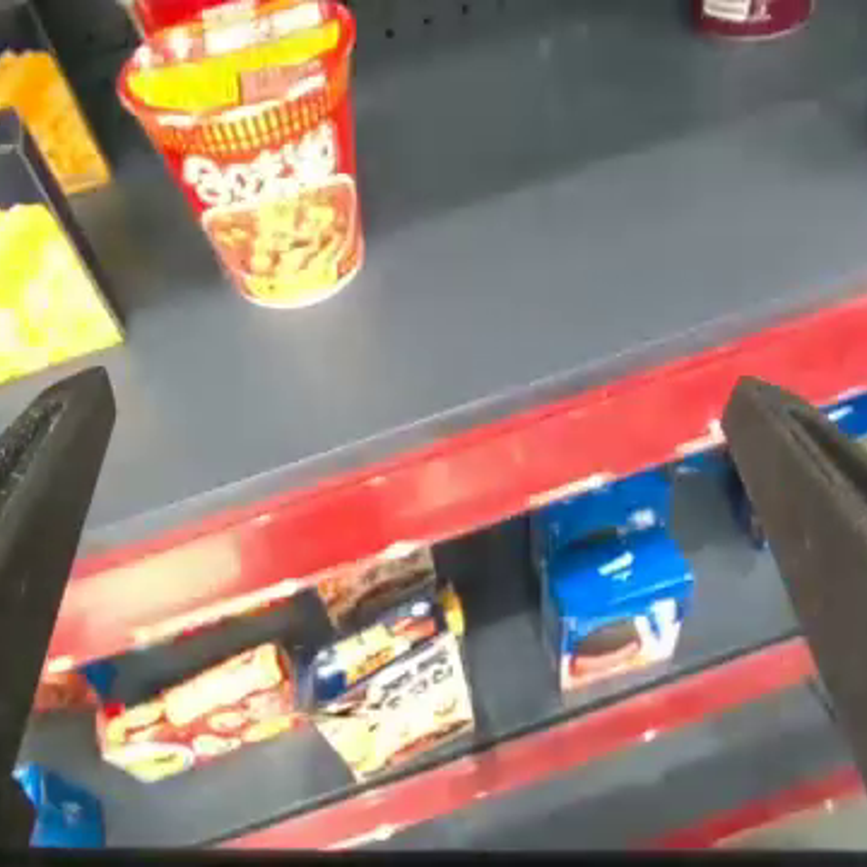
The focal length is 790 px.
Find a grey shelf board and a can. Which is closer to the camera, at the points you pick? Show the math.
Grey shelf board: pixel (637, 196), depth ≈ 37.4 cm
Can: pixel (237, 83), depth ≈ 28.5 cm
Comparison: 28.5 < 37.4
Answer: can
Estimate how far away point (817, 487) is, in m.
0.097
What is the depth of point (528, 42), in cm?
47.1
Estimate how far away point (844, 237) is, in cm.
33.8
